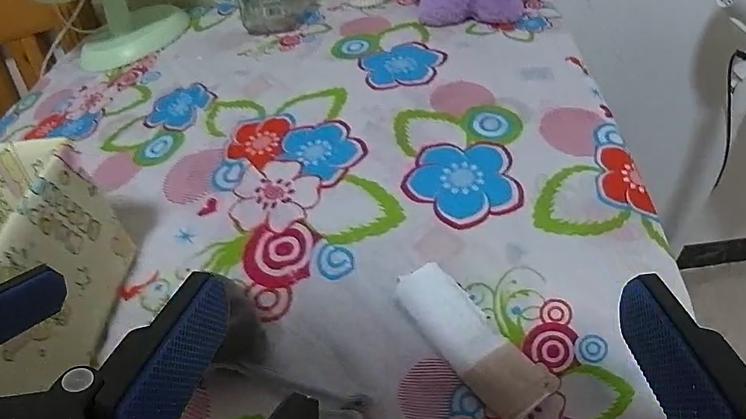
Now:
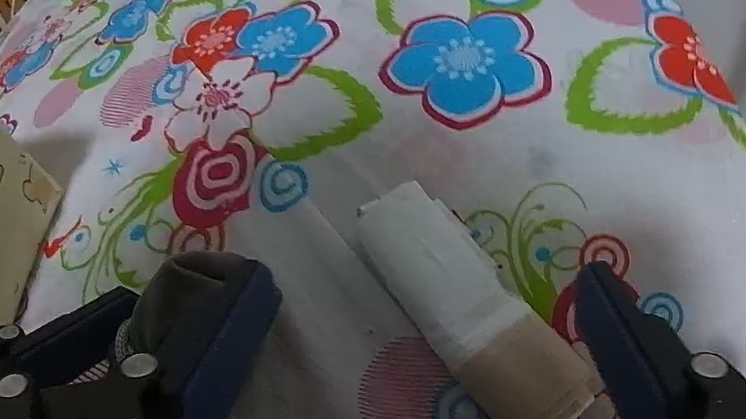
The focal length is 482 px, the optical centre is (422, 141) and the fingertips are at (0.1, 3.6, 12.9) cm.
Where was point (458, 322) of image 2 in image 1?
[464, 347]
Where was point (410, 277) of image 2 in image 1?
[434, 320]
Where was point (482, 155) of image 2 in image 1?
[475, 247]
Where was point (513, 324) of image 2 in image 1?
[499, 347]
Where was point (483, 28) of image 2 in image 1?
[475, 155]
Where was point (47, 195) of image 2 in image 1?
[127, 251]
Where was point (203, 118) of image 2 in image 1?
[263, 206]
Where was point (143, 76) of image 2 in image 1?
[200, 163]
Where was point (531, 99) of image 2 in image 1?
[509, 210]
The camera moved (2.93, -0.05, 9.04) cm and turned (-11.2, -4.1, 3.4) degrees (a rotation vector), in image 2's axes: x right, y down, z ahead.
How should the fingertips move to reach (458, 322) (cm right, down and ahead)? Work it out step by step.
Match in image 1: (464, 347)
Lens distortion: too large to triangulate
Depth by eye ≈ 13.0 cm
Right of the camera ≈ 1.0 cm
Down from the camera ≈ 5.1 cm
From the fingertips = (right, down, depth) - fingertips = (1.0, 5.1, 13.0) - (0.1, 3.6, 12.9) = (0.9, 1.5, 0.1) cm
Between the fingers? maybe
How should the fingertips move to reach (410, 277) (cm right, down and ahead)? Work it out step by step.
Match in image 1: (434, 320)
Lens distortion: small
Without the rotation = (434, 320) rotated by (11.2, 4.1, -3.4) degrees = (475, 217)
Disparity in x = 475 - 410 = 65 px
Pixels from centre = 475 - 422 = 53 px
Depth = (focal length * move right - pixels from centre * move ahead) / disparity = (482 * 2.93 - 53 * 9.04) / 65 = (1412.26 - 479.12) / 65 = 933.14 / 65 = 14.4 cm
Right of the camera = (x - centre x) * depth / focal length = (410 - 422) * 14.4 / 482 = -0.4 cm
Down from the camera = (y - centre y) * depth / focal length = (277 - 141) * 14.4 / 482 = 4.1 cm
From the fingertips = (right, down, depth) - fingertips = (-0.4, 4.1, 14.4) - (0.1, 3.6, 12.9) = (-0.5, 0.5, 1.5) cm
Between the fingers? maybe
